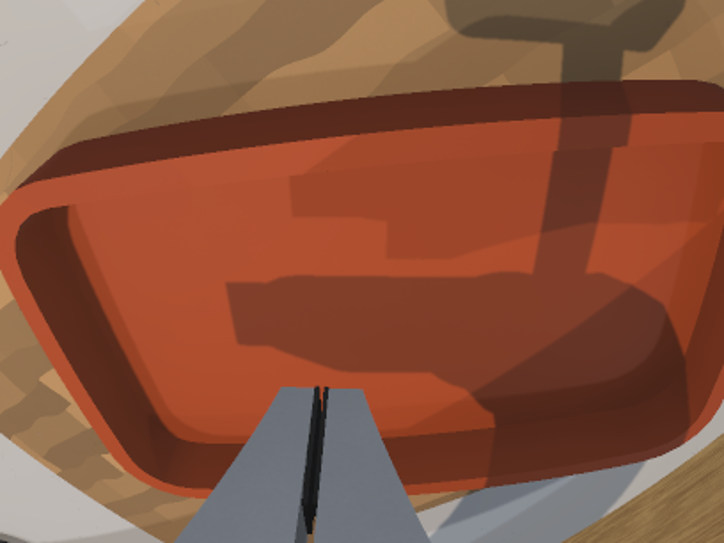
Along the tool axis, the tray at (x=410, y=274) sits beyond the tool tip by 4 centimeters.
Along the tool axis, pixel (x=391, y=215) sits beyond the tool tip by 4 centimeters.
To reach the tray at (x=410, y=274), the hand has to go right.
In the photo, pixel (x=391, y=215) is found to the right of the gripper.
